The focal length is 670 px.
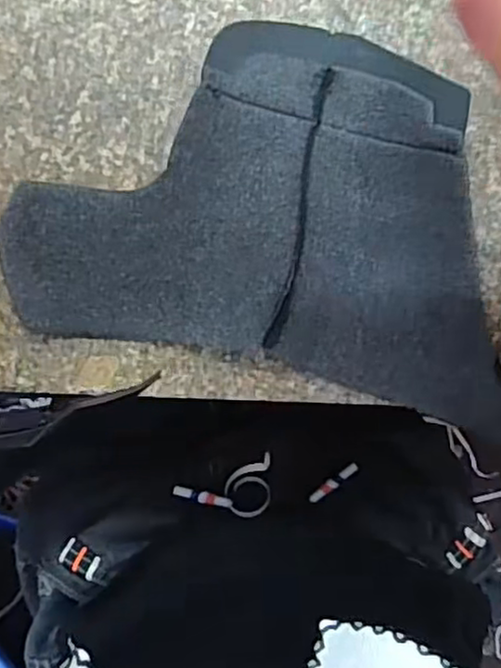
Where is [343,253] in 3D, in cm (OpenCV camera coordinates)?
(4.5, -3.9, 32.3)

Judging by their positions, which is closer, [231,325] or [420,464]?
[231,325]

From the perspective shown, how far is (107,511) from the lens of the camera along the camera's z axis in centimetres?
43.5

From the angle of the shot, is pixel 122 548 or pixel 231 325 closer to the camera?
pixel 231 325

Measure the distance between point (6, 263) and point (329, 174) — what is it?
0.15 metres

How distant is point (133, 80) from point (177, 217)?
0.228 feet

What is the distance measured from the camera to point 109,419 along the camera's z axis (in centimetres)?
43.9

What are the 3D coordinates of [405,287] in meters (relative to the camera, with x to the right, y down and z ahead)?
(0.076, -0.023, 0.324)

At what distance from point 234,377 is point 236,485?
13.8 cm

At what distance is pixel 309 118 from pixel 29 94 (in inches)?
5.22

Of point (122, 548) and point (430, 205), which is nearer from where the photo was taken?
point (430, 205)

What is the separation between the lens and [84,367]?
0.32 meters

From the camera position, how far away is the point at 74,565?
1.390 feet

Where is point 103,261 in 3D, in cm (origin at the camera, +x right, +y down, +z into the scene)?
(-6.9, -3.4, 31.7)

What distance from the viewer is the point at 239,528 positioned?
424 mm

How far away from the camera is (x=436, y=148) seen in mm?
306

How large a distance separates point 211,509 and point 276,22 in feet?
0.93

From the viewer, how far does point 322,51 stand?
0.32 metres

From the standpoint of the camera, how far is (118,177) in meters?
0.32

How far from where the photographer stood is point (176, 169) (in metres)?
0.32
